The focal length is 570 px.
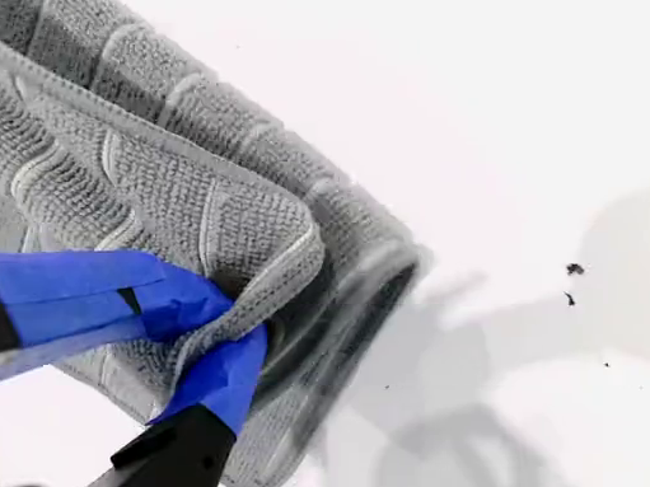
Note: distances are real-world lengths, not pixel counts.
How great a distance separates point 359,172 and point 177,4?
72 millimetres

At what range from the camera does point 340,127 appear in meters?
0.158

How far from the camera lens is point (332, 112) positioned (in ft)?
0.517

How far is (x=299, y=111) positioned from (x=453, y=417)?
0.100 meters

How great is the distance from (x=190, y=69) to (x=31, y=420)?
0.579ft

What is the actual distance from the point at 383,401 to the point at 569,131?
9.3cm

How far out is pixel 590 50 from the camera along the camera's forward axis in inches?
5.25

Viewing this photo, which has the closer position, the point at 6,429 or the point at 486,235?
the point at 486,235

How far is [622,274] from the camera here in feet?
0.472

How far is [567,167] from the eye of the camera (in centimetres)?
14.1

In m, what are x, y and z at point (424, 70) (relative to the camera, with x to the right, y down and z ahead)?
(0.025, -0.043, 0.147)

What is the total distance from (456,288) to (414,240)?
0.017 m

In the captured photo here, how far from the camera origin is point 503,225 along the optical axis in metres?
0.150

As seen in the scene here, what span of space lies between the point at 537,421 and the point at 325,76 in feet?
0.366

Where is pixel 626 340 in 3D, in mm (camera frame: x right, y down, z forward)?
(76, 24, 148)

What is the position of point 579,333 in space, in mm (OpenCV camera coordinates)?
(66, 23, 151)

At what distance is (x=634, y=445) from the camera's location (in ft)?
0.507

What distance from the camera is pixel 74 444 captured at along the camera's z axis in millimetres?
239

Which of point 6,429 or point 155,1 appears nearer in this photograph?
point 155,1

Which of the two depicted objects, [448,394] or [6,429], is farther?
[6,429]

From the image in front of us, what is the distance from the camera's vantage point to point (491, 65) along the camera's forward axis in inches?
5.53
